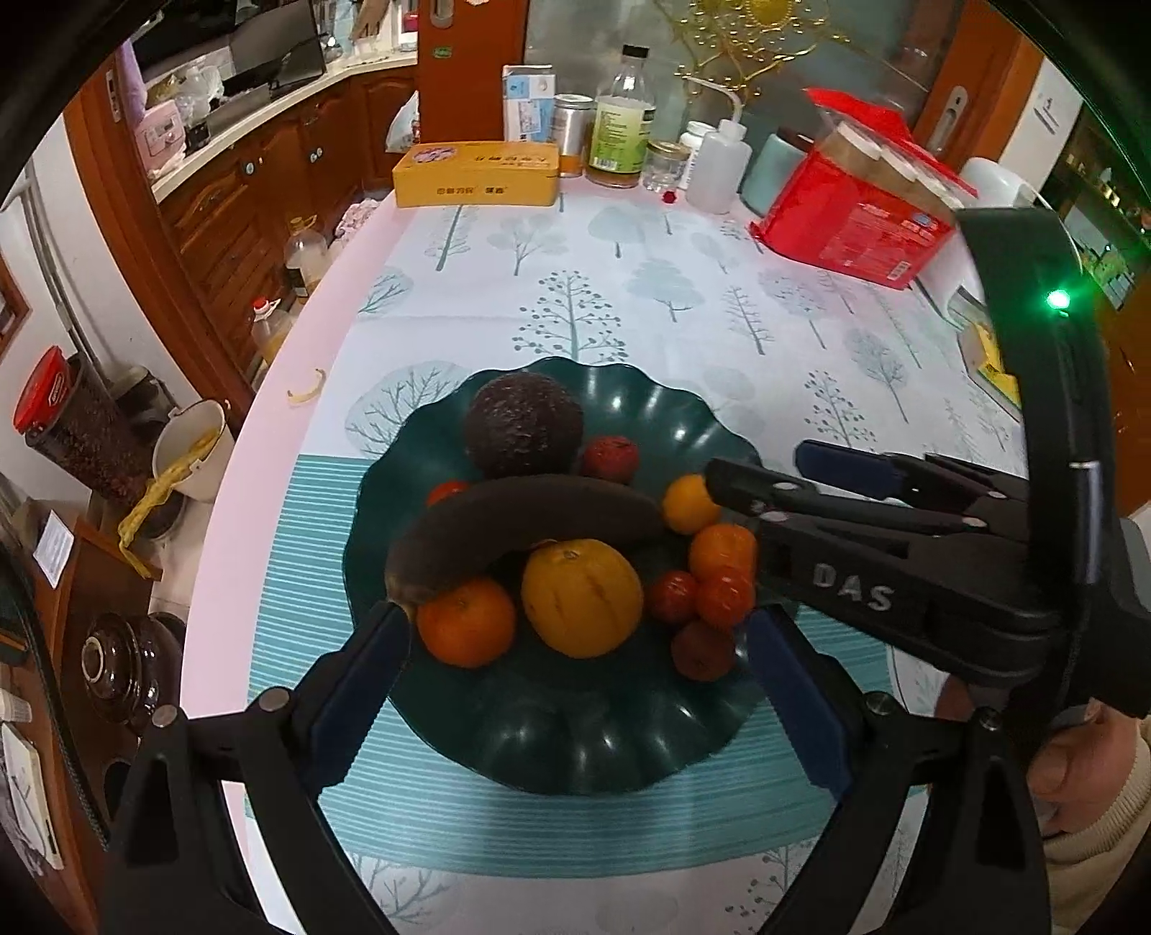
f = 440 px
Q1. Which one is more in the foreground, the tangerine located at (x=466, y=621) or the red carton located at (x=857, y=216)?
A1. The tangerine is closer.

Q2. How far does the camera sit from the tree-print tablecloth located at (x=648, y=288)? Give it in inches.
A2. The depth is 13.8 inches.

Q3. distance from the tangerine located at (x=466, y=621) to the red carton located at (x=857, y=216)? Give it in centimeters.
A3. About 53.4 centimeters.

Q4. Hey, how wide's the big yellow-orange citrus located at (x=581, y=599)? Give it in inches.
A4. Approximately 2.0 inches.

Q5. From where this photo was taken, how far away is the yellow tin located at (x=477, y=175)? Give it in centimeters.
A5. Roughly 36.7 centimeters.

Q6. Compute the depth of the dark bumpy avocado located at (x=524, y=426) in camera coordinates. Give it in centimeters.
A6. Estimated at 20.4 centimeters.

